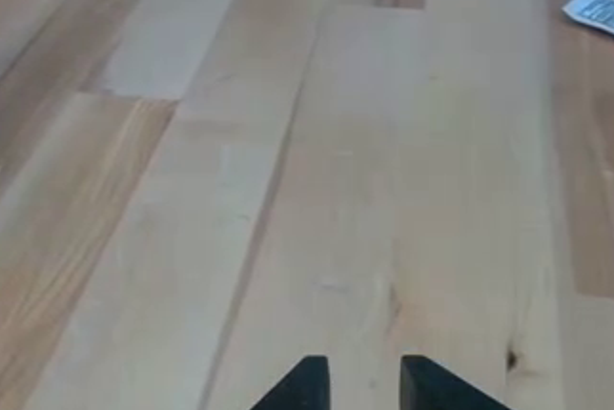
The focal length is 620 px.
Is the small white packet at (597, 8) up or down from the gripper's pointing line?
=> Shift up.
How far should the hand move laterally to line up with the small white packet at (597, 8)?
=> Around 4.6 inches to the right.
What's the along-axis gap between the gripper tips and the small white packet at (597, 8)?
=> The small white packet at (597, 8): 8.0 inches.
